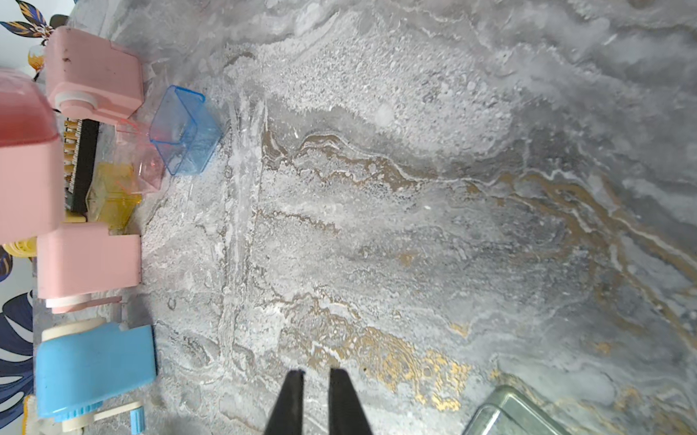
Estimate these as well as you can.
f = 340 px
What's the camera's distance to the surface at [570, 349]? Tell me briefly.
I'd estimate 5.9 inches.

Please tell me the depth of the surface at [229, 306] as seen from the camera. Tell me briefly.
10.6 inches from the camera.

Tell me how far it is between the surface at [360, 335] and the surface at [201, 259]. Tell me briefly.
Around 6.4 inches, point to point.

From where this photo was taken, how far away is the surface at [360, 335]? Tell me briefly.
I'd estimate 8.0 inches.

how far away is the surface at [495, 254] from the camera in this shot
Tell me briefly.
Estimated at 6.5 inches.

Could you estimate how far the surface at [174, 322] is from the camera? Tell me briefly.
Roughly 12.3 inches from the viewpoint.

